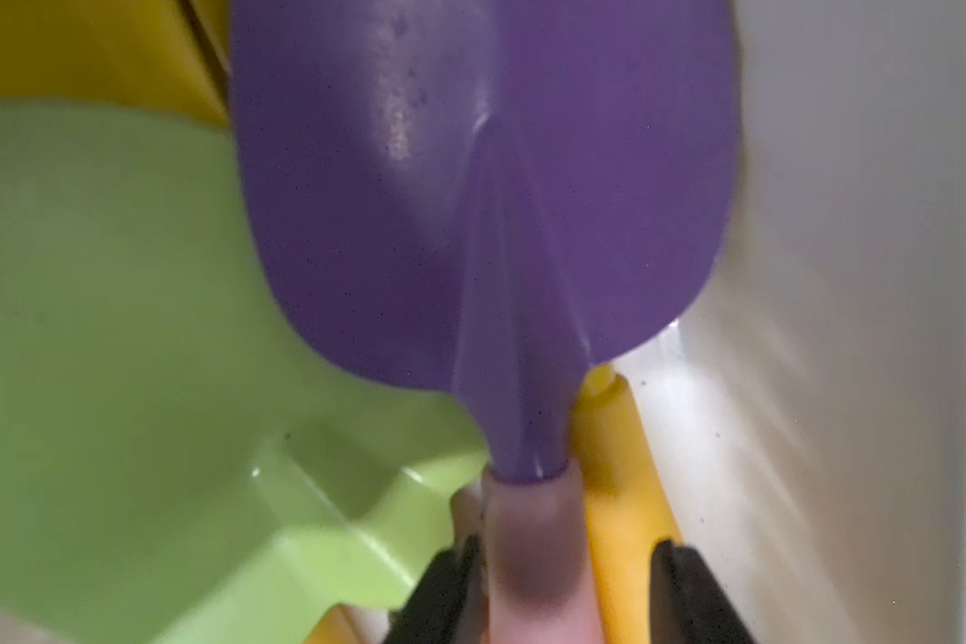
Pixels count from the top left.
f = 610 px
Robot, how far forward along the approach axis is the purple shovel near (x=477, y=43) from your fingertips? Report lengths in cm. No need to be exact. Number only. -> 1
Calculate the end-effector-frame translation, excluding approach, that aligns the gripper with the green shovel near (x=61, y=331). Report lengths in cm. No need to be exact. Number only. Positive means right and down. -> [-6, -5]
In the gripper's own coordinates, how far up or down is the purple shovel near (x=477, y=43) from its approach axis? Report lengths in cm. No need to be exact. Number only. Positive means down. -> -8
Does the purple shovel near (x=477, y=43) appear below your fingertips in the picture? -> no
